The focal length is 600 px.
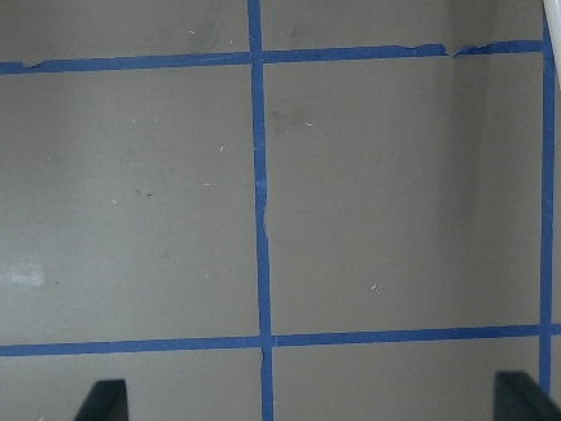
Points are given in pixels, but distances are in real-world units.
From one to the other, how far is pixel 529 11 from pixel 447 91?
9.0 centimetres

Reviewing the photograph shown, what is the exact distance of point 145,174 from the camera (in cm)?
49.3

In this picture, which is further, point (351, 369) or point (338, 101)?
point (351, 369)

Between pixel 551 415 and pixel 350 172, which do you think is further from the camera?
pixel 350 172

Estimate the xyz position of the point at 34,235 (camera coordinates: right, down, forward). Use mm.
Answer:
(-206, 21, 500)

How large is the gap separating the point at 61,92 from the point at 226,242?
0.183m

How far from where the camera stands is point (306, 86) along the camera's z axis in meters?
0.485

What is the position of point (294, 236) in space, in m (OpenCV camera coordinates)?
(0.012, 0.021, 0.506)

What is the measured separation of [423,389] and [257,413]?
0.474 ft

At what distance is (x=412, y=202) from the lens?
1.653ft

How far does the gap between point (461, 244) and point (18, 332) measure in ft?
1.256

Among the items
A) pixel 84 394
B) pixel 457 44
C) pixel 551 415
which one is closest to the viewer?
pixel 551 415

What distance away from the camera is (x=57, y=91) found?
1.575 ft

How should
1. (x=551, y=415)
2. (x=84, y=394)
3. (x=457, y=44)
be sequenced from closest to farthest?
1. (x=551, y=415)
2. (x=457, y=44)
3. (x=84, y=394)

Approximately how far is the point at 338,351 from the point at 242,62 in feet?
0.842

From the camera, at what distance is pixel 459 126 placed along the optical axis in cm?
49.4

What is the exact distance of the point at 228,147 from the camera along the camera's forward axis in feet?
1.613

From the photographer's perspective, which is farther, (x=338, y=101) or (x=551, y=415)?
(x=338, y=101)

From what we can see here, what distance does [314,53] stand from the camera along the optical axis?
1.578 feet

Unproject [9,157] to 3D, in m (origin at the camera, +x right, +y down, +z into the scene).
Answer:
(-0.224, -0.044, 0.488)

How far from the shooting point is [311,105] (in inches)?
19.21

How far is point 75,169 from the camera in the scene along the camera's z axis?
0.491 meters

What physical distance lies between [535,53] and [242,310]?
0.320 metres
